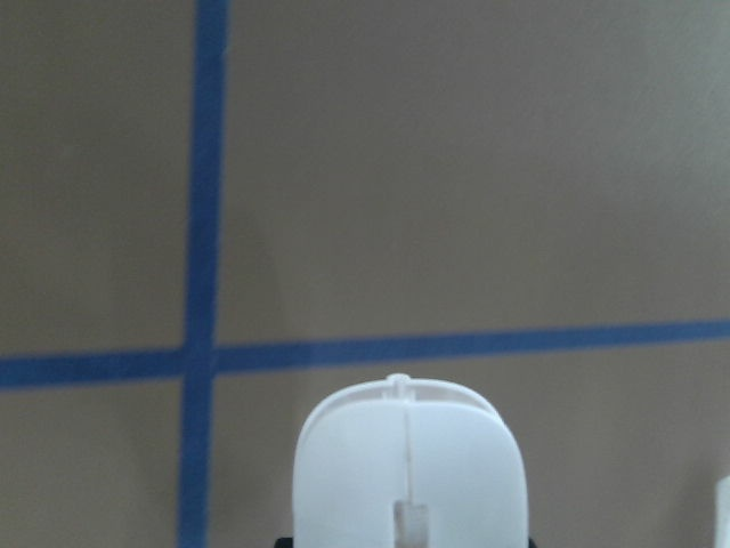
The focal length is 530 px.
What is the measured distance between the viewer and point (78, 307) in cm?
16.3

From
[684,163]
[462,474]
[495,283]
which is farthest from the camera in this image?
[684,163]

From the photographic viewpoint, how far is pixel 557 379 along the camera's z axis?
239 millimetres

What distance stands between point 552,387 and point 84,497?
189 mm

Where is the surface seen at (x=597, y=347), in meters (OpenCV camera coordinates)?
(0.108, 0.033, 0.245)

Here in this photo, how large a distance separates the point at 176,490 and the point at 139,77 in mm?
136

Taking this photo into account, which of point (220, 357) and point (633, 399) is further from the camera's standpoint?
point (633, 399)

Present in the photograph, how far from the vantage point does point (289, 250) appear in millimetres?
183

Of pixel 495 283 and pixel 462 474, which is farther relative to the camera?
pixel 495 283

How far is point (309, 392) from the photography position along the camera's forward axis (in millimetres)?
193

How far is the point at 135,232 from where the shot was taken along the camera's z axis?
16.6cm

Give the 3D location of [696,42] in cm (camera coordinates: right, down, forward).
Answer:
(15.0, -10.6, 23.9)

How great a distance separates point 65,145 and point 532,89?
16.8 centimetres

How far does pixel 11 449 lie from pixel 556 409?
8.30 inches

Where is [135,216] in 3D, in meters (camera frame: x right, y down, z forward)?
(-0.072, -0.019, 0.165)

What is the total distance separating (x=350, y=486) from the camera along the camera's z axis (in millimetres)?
137

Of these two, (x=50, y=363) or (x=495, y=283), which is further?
(x=495, y=283)

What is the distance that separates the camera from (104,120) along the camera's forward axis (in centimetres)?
15.7

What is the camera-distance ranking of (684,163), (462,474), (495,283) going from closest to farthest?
(462,474), (495,283), (684,163)

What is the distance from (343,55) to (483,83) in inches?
2.23

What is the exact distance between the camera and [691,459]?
28.6 centimetres

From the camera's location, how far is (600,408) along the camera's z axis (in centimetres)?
25.2

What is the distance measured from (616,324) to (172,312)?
196 mm
